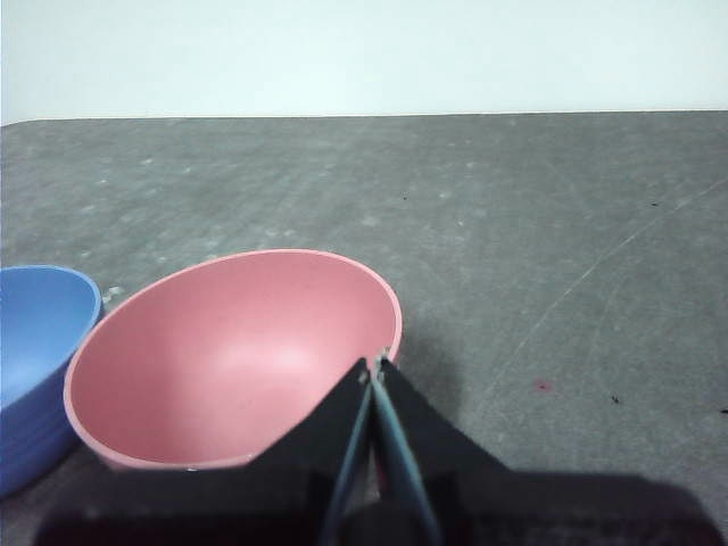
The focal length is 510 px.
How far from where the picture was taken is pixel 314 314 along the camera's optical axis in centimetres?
29.1

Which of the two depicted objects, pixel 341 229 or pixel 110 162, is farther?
pixel 110 162

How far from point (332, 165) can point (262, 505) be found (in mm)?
582

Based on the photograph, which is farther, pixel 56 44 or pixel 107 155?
pixel 56 44

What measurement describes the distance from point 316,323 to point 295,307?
16 mm

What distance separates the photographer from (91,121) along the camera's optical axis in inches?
34.58

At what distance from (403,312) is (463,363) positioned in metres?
0.065

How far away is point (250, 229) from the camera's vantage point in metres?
0.487

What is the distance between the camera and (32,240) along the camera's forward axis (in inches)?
19.93

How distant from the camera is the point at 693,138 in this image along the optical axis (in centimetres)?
58.3

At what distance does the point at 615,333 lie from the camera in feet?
1.053

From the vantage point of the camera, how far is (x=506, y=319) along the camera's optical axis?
34.2cm

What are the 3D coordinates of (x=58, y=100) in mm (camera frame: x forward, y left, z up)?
(889, 543, 296)

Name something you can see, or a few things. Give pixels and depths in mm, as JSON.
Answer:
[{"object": "red bowl", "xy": [229, 358], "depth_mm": 290}]

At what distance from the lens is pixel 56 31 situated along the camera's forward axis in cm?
81.9

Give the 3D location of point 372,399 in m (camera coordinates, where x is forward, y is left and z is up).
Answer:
(0.112, 0.000, -0.028)

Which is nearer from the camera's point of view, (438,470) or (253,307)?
(438,470)

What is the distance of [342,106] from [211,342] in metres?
0.575
